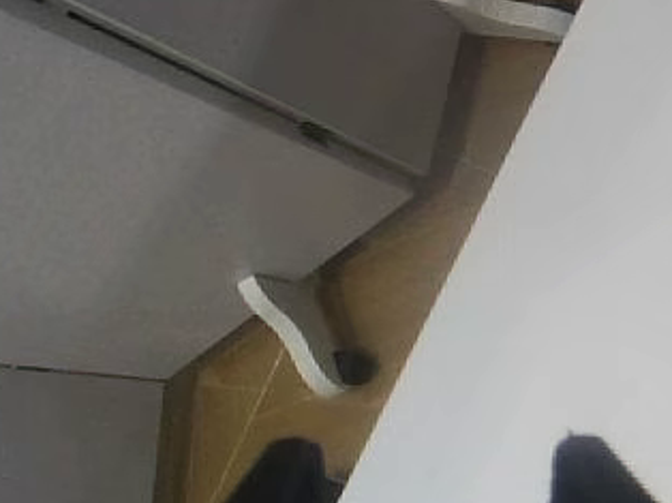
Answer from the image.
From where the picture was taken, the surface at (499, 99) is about 114.3 centimetres away.
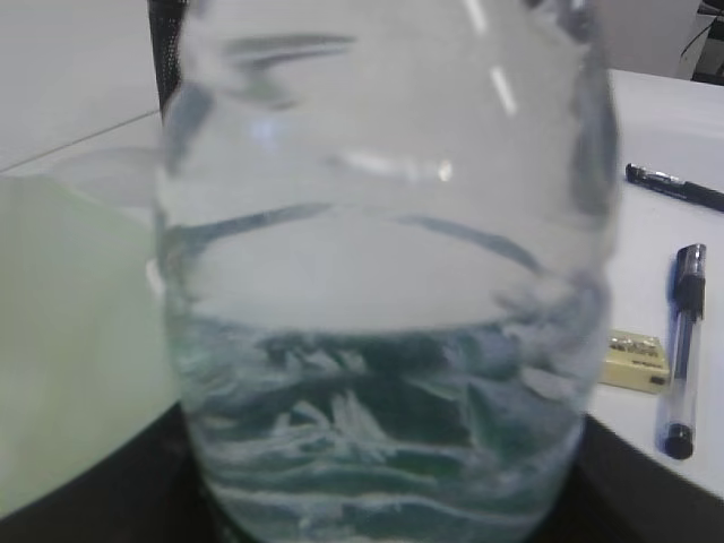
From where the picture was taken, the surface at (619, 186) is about 40.2 centimetres away.
